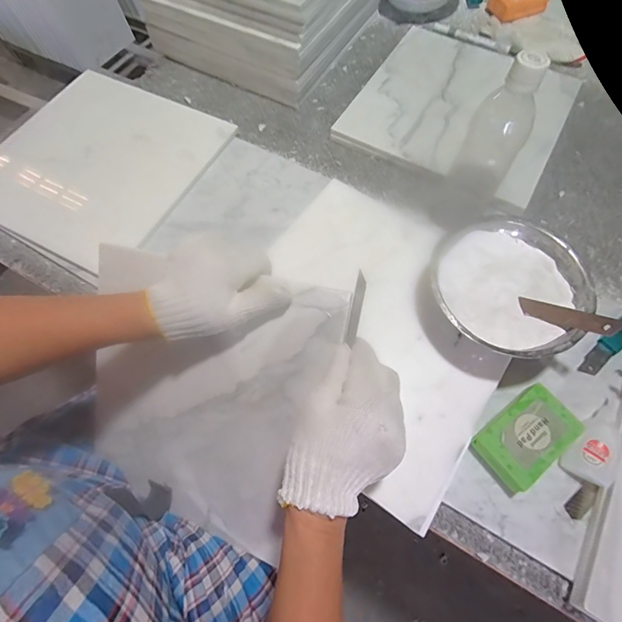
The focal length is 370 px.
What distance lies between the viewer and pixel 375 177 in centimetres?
54.9

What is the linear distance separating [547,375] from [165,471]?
45.5 cm

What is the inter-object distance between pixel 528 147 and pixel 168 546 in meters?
0.69

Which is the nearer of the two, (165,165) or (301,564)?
(301,564)

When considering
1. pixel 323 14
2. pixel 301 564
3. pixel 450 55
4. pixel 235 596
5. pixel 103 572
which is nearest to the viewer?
pixel 103 572

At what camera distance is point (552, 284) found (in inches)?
15.80

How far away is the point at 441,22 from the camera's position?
0.69m

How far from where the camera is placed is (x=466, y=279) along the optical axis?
0.41 m

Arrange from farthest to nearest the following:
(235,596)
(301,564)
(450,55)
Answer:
(450,55), (235,596), (301,564)

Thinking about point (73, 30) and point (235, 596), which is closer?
point (235, 596)

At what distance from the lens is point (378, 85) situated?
1.976ft

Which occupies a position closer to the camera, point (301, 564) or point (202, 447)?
point (301, 564)

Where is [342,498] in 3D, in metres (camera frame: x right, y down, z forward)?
(0.023, 0.138, 0.269)

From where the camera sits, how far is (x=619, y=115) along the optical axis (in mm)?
588

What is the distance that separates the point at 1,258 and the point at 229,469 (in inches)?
16.74

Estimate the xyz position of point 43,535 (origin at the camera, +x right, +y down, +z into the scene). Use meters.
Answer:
(-0.148, 0.124, 0.203)

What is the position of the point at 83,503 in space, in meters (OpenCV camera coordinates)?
(-0.169, 0.143, 0.273)

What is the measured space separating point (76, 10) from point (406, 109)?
67.28 inches

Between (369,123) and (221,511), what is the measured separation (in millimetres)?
565

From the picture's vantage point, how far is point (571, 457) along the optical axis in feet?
1.20

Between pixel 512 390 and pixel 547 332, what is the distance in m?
0.07

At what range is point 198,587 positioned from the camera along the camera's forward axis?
0.37m

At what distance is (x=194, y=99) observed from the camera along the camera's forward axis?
620 millimetres
